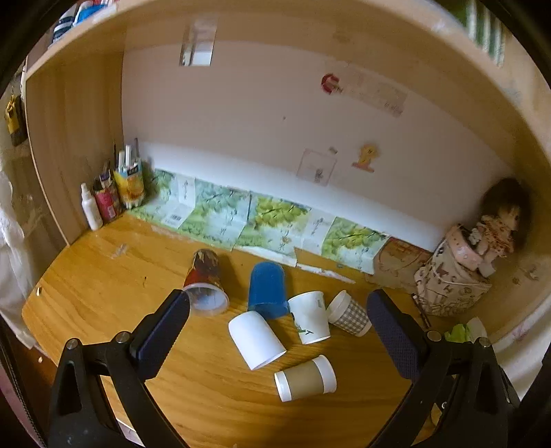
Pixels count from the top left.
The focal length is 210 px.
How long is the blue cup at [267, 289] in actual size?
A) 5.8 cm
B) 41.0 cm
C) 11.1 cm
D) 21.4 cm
C)
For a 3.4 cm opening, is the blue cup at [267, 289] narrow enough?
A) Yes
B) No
B)
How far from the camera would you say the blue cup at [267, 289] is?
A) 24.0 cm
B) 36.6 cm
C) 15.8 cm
B)
